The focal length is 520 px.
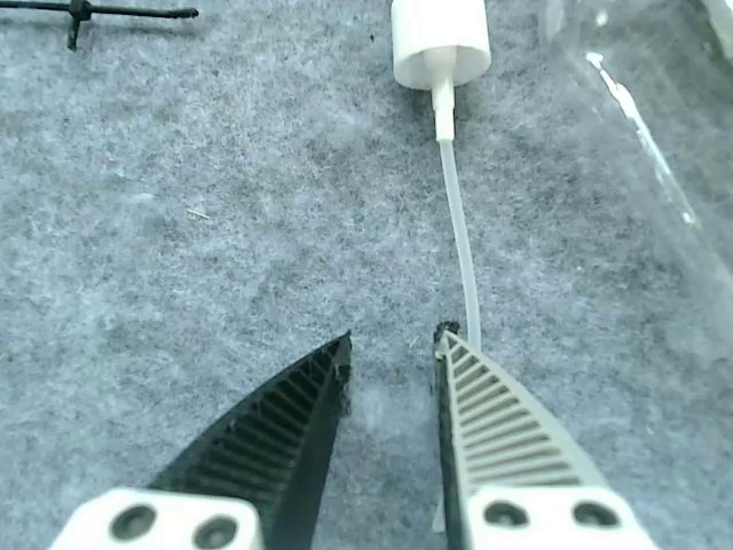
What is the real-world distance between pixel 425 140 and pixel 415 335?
0.050 metres

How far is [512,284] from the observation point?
5.04 inches

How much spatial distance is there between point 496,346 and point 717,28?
0.305 ft

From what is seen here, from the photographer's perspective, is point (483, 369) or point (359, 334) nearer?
point (483, 369)

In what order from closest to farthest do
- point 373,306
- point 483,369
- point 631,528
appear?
point 631,528 < point 483,369 < point 373,306

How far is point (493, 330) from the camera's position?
128mm

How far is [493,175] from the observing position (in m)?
0.130

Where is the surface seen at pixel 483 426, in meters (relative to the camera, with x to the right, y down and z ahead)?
(0.022, 0.028, 0.095)

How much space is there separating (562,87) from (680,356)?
71 millimetres

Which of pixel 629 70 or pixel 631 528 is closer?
pixel 631 528

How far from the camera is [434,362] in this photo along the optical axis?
0.395 ft

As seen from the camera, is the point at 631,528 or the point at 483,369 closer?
the point at 631,528

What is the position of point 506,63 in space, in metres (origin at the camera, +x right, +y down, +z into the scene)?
(0.036, -0.053, 0.131)

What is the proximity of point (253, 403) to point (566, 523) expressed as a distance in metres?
0.058

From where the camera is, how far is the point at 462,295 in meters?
0.129

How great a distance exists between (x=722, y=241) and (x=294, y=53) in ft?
0.380

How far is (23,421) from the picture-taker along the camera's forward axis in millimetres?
143

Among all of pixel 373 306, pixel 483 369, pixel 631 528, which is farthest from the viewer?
pixel 373 306

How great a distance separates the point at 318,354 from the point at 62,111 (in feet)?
0.338

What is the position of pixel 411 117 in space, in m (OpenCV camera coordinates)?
(0.012, -0.040, 0.133)

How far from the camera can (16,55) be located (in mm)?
150

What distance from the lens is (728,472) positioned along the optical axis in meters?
0.120

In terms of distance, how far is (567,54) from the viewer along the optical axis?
0.422 feet
